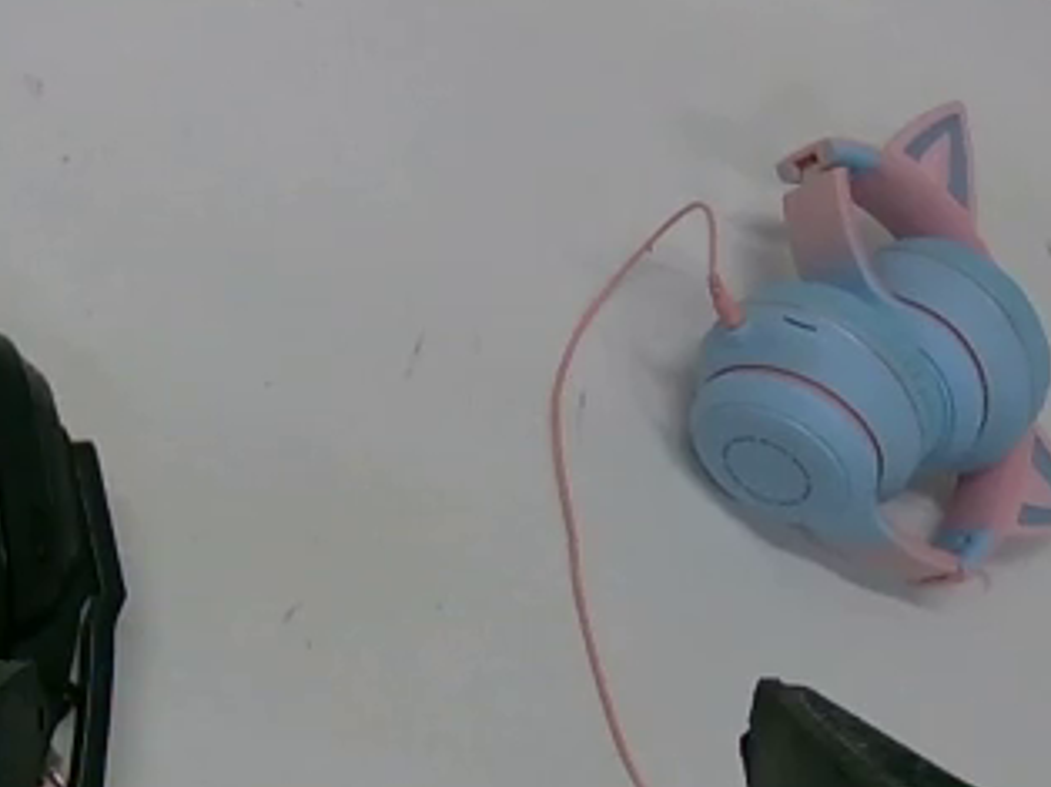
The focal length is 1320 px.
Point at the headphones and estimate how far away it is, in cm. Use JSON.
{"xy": [881, 373], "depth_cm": 43.1}
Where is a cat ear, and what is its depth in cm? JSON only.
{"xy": [932, 142], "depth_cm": 49.3}
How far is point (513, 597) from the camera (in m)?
0.445
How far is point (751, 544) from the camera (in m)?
0.485
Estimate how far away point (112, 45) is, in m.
0.446
